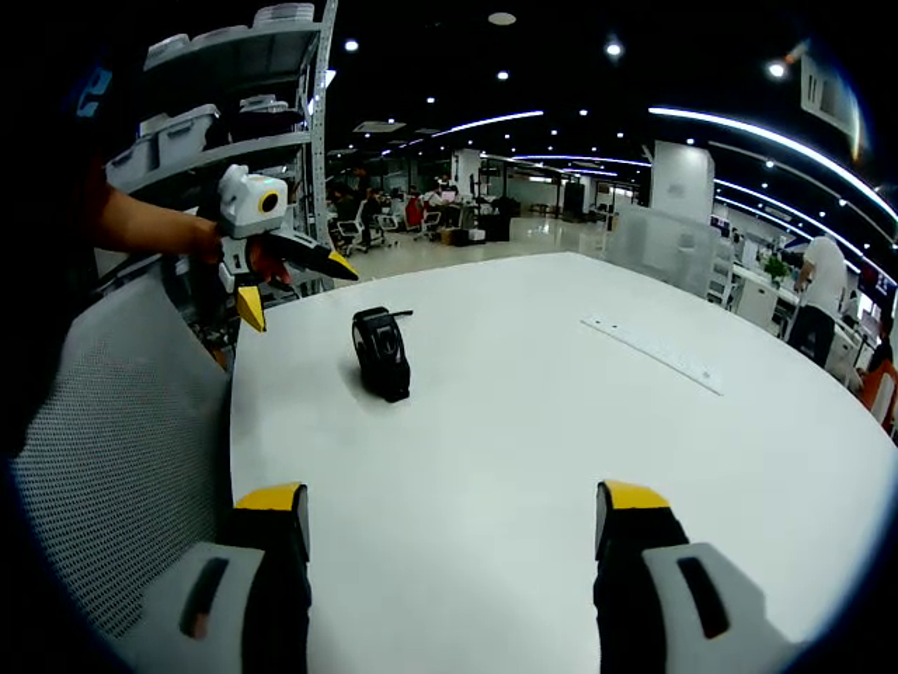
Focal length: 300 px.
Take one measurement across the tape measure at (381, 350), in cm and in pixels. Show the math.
Physical size ≈ 10.1 cm
Edge pixels: (380, 396), (382, 308)
Apparent size = sqrt((382 - 380)^2 + (396 - 308)^2) = 88 px
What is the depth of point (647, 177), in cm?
424.3
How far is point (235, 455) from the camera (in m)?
0.232
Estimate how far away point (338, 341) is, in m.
0.442
